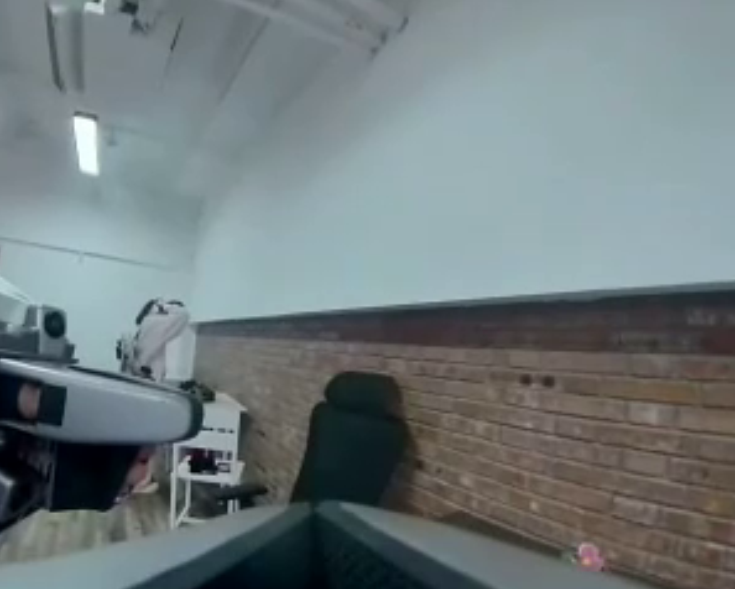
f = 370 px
Point (303, 419): how much farther than point (397, 310)? about 0.47m
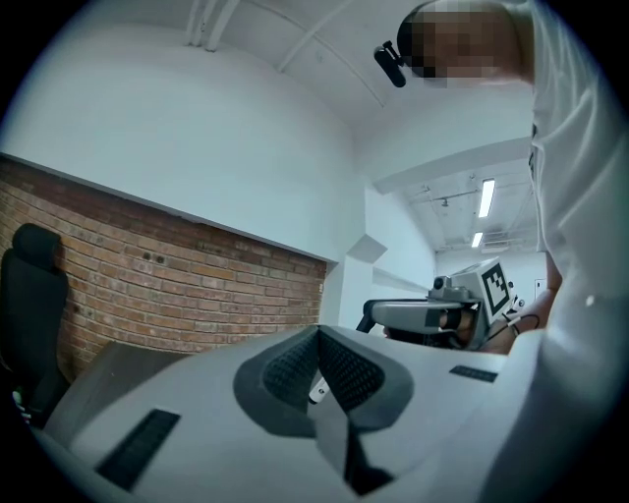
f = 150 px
Point (285, 182): how much farther than point (407, 304)? about 0.72m
